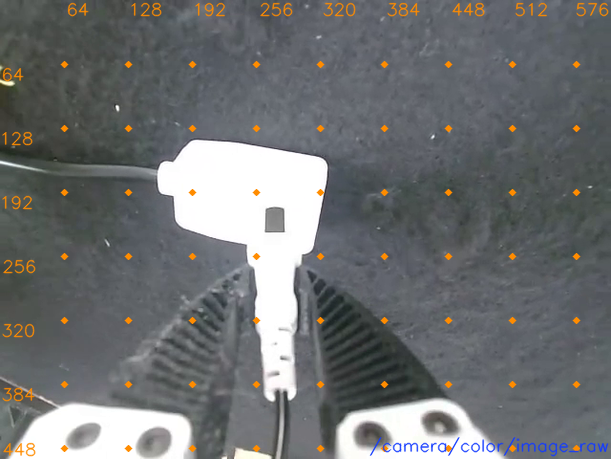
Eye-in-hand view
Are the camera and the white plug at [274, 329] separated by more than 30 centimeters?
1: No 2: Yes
1
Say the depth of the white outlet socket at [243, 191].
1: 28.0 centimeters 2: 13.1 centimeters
2
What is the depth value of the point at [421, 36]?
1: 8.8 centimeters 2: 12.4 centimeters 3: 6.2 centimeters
2
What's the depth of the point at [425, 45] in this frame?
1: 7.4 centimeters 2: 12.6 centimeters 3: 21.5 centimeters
2
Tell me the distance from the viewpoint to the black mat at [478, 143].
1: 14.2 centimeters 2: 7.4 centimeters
1
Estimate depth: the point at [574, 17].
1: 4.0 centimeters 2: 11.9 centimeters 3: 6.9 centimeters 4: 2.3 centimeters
2
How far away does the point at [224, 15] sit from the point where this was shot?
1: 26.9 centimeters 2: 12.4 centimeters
2
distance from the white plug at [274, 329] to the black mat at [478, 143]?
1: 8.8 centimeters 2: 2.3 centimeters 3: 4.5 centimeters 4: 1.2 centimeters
1
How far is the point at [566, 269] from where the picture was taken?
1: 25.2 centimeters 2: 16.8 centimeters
2
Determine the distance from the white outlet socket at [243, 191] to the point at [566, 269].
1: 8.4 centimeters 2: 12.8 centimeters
2
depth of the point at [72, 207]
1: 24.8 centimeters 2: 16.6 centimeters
2
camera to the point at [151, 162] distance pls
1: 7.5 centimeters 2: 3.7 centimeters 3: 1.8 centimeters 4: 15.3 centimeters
4
